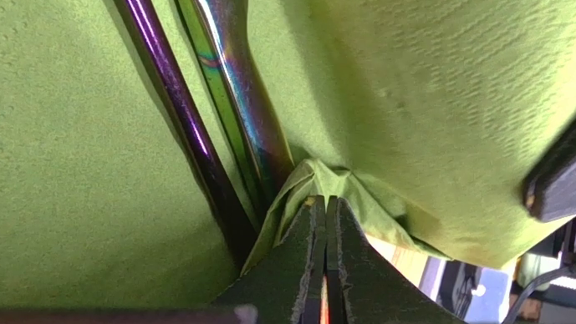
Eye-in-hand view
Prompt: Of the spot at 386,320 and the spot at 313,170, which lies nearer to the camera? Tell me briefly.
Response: The nearer one is the spot at 386,320.

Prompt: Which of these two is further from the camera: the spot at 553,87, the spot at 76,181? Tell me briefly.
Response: The spot at 553,87 is further.

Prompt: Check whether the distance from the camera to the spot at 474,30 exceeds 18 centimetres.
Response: no

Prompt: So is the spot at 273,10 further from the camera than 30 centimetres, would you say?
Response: no

